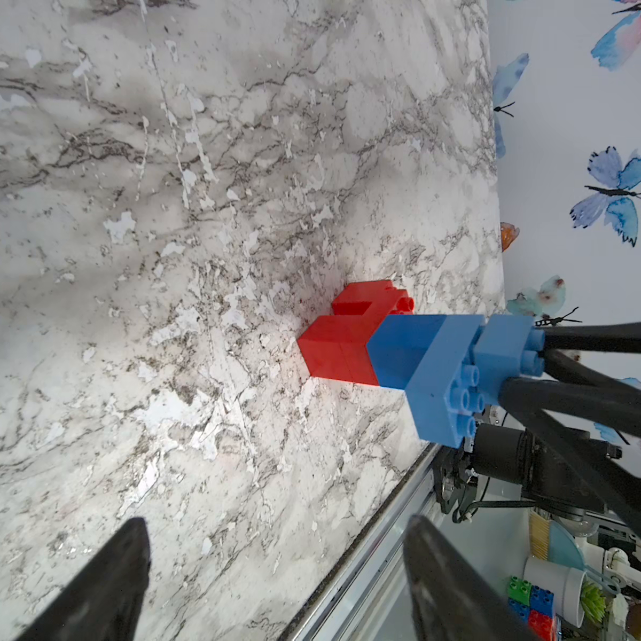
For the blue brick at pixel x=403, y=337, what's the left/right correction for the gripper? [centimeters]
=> 7.7 right
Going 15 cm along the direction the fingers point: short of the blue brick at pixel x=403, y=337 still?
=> no
